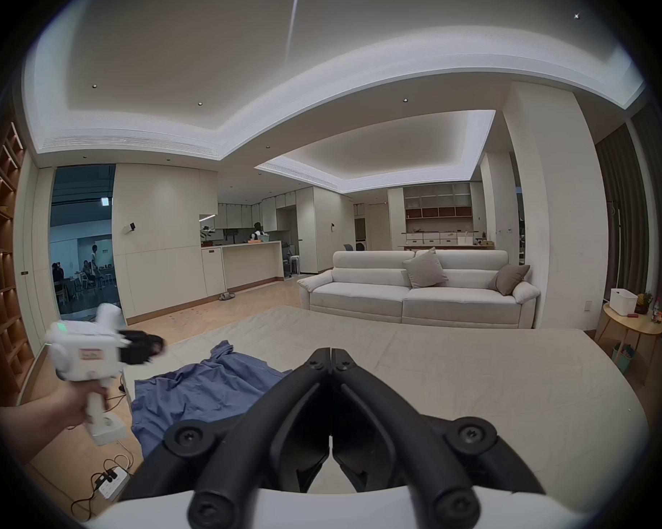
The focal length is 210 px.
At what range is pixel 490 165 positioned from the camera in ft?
8.40

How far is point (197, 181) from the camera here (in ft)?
9.27

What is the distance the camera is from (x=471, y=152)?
3.00m

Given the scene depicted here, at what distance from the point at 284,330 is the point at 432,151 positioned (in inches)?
165.05

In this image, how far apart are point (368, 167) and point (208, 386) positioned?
499.3cm

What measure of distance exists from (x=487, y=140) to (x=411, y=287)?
8.498 ft

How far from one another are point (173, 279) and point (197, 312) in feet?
2.20

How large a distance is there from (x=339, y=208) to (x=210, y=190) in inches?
158.48

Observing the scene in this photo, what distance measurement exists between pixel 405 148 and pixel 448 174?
1.83 m

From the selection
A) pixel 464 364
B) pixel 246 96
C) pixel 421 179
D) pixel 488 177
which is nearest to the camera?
pixel 464 364

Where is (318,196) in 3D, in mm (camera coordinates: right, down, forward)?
(-342, -1818, 5337)

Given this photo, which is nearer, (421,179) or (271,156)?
(271,156)

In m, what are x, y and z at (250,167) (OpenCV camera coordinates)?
(-1.438, -1.756, 3.267)

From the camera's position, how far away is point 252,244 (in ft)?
13.30

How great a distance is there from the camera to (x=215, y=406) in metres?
0.46

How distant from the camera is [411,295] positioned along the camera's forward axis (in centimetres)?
195.5

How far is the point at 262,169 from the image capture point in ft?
11.36

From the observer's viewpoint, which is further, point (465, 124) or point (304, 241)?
point (304, 241)

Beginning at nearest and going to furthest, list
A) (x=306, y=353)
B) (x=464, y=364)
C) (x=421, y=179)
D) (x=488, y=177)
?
(x=464, y=364) < (x=306, y=353) < (x=488, y=177) < (x=421, y=179)

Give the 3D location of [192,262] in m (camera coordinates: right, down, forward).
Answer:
(-2.274, -0.031, 2.886)

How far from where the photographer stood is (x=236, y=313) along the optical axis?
2.66 metres

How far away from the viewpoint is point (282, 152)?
287.5 cm
